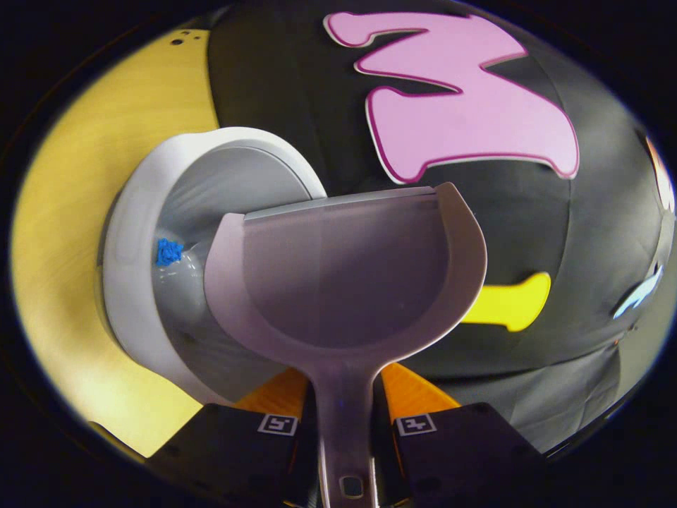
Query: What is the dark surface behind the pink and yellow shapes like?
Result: It is a black, fabric-like surface with creases and seams.
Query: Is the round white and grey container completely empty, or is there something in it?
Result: Something is in it
Query: Would you say the point at column 401, row 96 is behind the point at column 381, row 236, depth-wise, from the camera's view?
Result: Yes
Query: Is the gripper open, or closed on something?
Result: Closed on a handle
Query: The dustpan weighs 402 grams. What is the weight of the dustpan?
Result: The dustpan weighs 402 grams.
